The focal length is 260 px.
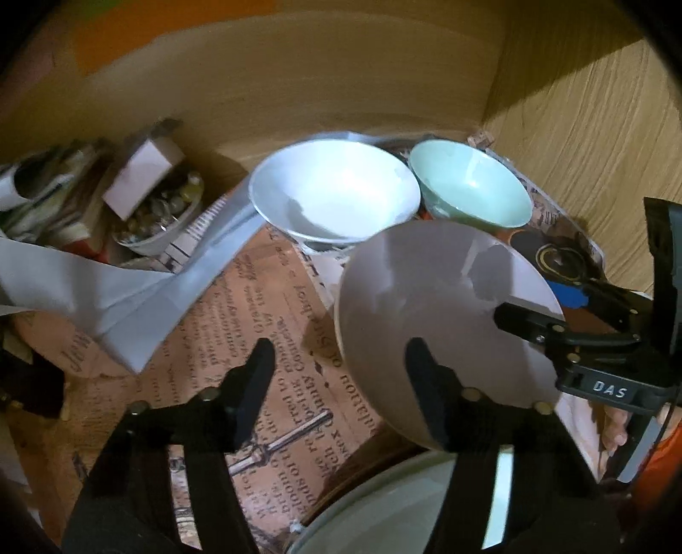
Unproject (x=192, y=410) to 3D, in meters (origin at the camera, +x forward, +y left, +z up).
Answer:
(0.064, 0.046, -0.043)

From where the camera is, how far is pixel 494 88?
268 millimetres

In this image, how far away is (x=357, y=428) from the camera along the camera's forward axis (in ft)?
0.463

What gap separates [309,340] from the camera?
0.177m

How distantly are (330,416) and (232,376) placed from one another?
0.086 m

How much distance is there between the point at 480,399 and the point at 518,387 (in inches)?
3.73

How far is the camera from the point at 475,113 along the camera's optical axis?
30.9 cm

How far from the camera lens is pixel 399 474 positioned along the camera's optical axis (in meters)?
0.096

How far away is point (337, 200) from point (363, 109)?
0.414ft

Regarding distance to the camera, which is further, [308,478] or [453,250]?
[453,250]

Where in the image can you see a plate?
(396,507)

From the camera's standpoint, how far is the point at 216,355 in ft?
0.545

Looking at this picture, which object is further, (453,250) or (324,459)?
(453,250)

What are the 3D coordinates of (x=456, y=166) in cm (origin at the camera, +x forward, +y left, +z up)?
(27.9, -14.3, 13.3)

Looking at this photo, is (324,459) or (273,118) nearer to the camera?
(324,459)

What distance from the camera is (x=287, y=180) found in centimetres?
24.0

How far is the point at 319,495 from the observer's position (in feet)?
0.371

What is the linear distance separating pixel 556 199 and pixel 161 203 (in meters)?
0.454
